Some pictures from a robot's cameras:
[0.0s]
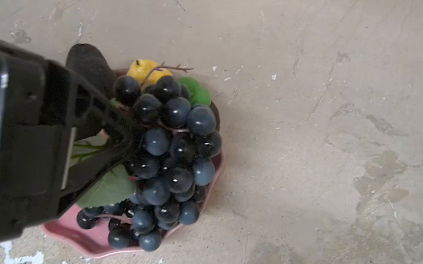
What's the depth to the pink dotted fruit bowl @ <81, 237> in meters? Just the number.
0.244
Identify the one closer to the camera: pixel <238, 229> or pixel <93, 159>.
pixel <93, 159>
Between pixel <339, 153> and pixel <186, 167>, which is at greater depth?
pixel <339, 153>
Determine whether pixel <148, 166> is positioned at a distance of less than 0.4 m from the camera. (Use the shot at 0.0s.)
yes
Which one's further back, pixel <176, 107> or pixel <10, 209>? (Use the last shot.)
pixel <176, 107>
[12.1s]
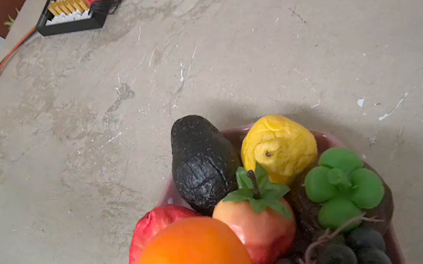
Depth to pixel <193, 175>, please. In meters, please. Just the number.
0.216
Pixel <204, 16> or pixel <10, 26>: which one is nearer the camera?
pixel <204, 16>
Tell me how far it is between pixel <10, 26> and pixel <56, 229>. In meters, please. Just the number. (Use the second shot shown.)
0.494
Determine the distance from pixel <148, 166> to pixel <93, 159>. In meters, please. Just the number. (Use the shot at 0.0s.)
0.038
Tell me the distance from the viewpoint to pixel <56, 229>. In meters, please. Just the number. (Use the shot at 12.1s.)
0.323
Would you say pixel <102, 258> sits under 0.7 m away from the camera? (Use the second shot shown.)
yes
